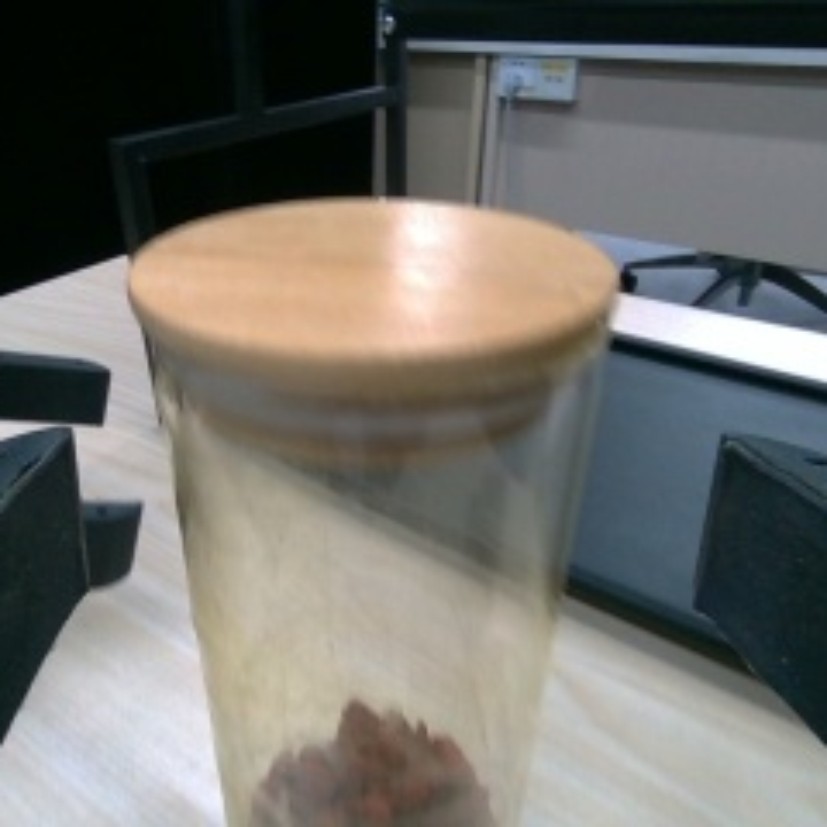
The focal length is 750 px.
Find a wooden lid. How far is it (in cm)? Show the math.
Pixel: (339, 301)
Opposite edges: (132, 301), (611, 301)
Apparent size = 611 - 132 = 479 px
True size ≈ 5.9 cm
Depth = focal length * true size / apparent size = 750 * 5.9 / 479 = 9.2 cm
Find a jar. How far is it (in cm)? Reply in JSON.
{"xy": [377, 332], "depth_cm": 8.2}
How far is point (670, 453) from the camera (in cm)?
32.6
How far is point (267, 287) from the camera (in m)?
0.095
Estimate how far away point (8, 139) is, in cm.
111.7
